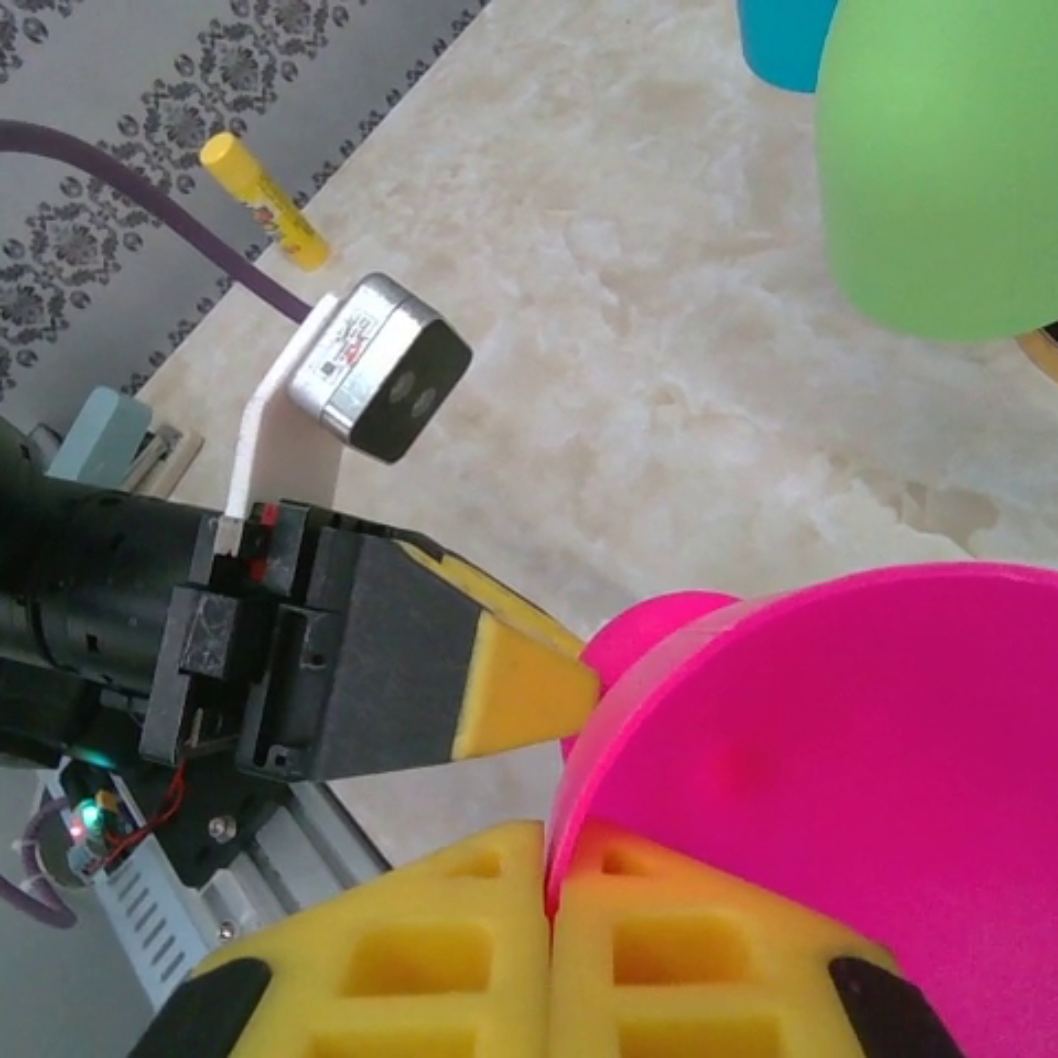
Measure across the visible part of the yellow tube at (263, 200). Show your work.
Real size ≈ 10.8 cm
Edge pixels: (209, 140), (323, 266)
Apparent size = sqrt((323 - 209)^2 + (266 - 140)^2) = 170 px
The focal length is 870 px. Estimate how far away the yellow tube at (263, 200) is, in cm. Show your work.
Distance = focal length * real size / apparent size = 870 * 10.8 / 170 = 55.3 cm
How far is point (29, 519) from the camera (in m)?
0.227
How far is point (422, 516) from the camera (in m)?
0.482
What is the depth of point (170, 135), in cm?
63.7
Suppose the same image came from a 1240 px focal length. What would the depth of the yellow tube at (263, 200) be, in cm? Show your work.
Distance = focal length * real size / apparent size = 1240 * 10.8 / 170 = 78.8 cm
